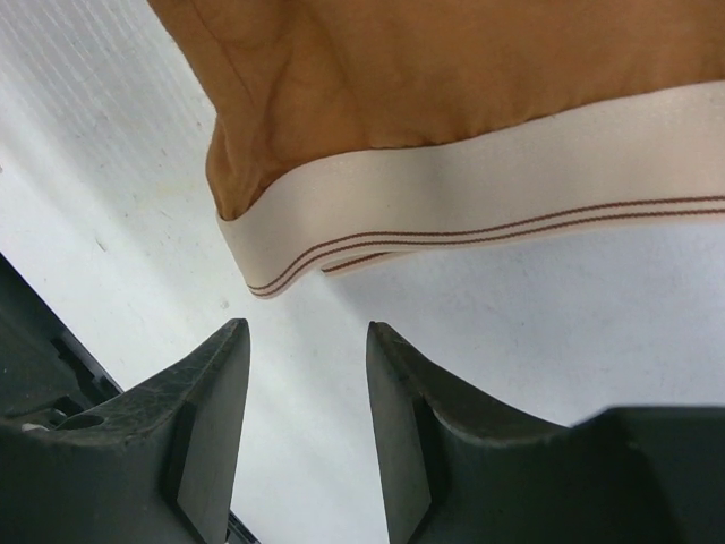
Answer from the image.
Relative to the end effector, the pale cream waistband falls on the right.
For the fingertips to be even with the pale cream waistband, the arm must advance 0.02 meters.
